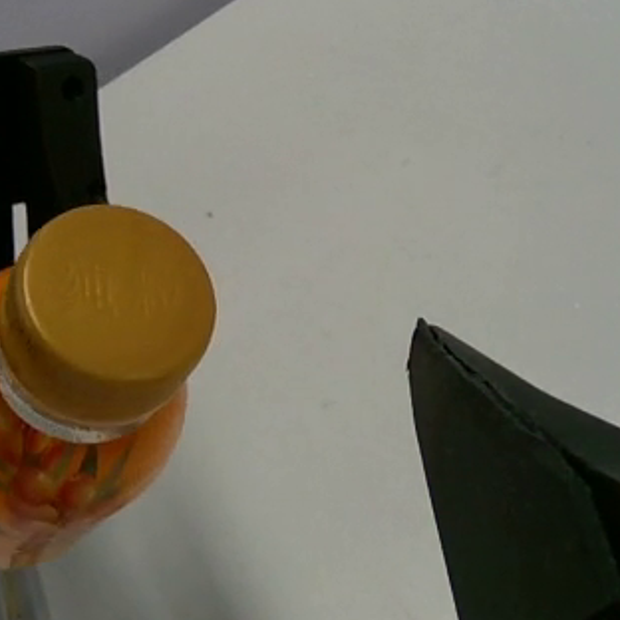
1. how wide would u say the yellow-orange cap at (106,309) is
36 millimeters
